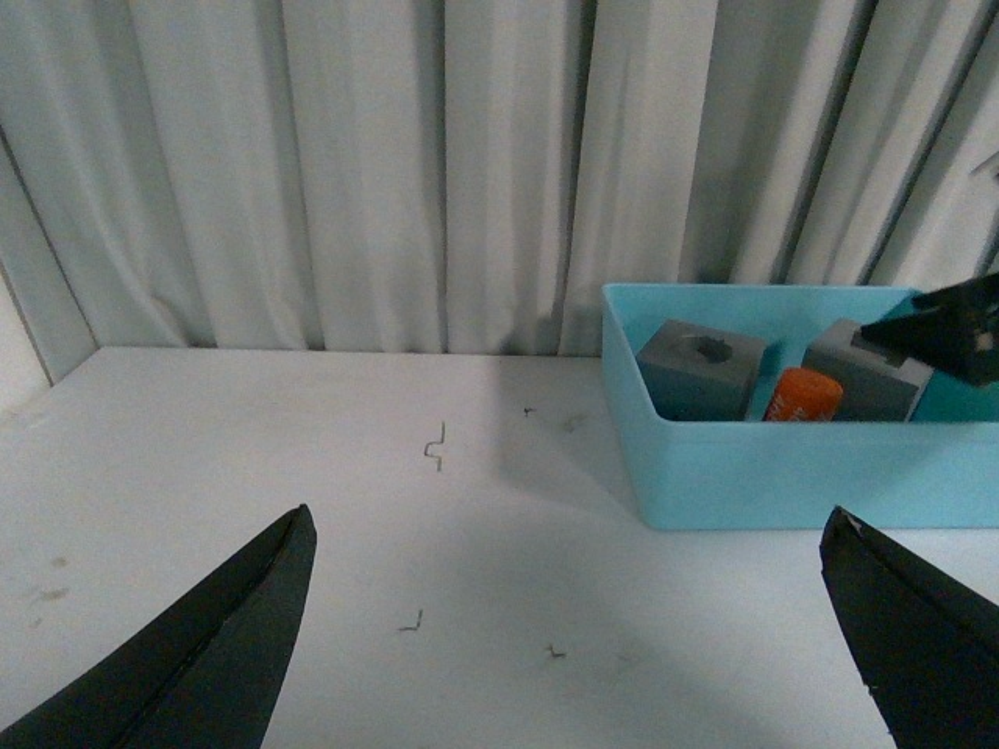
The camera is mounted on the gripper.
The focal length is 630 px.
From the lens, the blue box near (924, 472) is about four hundred twenty-one millimetres away.
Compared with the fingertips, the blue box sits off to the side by two hundred eighty-two millimetres right.
